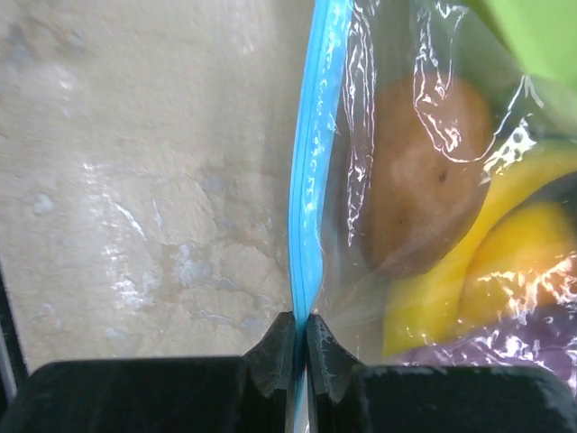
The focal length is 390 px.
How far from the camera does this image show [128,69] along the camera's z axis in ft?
0.623

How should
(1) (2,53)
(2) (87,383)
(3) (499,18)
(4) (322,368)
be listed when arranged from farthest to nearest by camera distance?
(3) (499,18)
(1) (2,53)
(4) (322,368)
(2) (87,383)

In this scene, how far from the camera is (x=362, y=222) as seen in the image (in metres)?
0.210

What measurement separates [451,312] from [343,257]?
6.2 centimetres

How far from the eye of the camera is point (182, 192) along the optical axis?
0.200m

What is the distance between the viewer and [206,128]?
0.198 meters

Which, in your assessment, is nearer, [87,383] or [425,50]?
[87,383]

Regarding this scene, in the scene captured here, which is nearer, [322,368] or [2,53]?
[322,368]

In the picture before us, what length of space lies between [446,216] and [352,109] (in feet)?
0.244

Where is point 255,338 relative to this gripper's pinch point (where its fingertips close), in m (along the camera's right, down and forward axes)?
(-0.023, 0.029, 0.070)

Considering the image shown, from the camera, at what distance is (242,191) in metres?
0.205

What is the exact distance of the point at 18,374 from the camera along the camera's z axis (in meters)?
0.199

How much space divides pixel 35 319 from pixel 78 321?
0.020m

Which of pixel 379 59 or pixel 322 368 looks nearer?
pixel 322 368

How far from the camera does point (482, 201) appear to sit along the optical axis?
0.195 m

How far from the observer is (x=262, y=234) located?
0.209m

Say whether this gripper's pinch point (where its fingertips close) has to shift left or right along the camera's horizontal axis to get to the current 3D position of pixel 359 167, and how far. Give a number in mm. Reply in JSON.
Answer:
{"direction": "right", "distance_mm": 33}

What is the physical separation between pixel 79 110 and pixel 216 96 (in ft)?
0.210

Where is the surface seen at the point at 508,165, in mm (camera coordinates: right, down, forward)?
(114, -26, 197)

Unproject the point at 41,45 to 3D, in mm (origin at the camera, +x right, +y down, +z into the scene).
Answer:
(-112, -78, 183)

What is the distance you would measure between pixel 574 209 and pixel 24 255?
0.271 m

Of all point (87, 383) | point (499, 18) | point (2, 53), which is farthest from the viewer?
point (499, 18)

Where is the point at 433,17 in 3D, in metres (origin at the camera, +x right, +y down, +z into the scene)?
(0.075, -0.103, 0.199)

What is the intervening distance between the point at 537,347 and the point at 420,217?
0.087 meters

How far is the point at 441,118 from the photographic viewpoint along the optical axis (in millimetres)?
199

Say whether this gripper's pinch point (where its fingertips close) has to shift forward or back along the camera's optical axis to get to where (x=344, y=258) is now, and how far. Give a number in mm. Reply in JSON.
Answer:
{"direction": "forward", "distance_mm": 65}

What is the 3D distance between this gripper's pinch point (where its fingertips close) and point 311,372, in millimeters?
63
